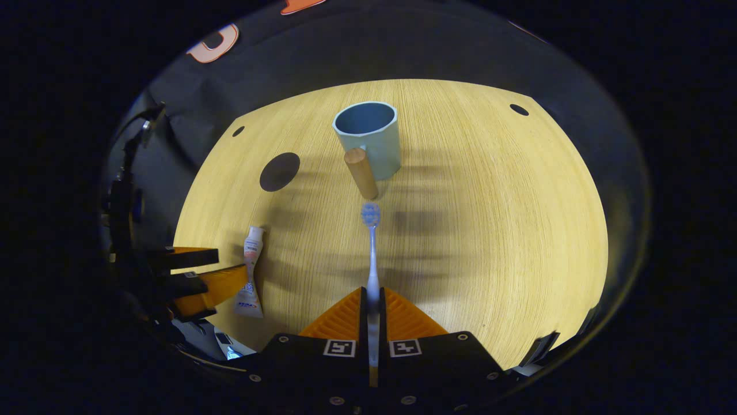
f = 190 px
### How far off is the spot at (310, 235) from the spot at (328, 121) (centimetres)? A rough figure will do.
31 cm

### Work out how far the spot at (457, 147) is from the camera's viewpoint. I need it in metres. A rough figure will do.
0.29 m

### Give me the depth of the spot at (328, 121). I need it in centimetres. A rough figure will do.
39 cm

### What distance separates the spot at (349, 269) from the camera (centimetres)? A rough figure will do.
24 cm

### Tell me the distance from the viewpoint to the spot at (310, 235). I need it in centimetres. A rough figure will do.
27 cm

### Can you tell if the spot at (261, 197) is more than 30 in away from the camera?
no

